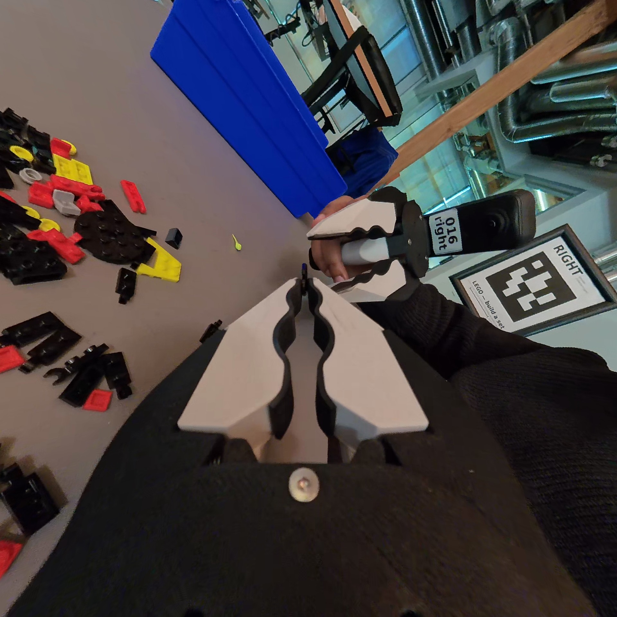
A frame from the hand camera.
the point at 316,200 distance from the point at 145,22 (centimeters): 30.2
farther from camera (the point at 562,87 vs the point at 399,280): point at 562,87
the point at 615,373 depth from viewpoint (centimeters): 28.4
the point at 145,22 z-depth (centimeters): 32.6
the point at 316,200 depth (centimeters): 42.9
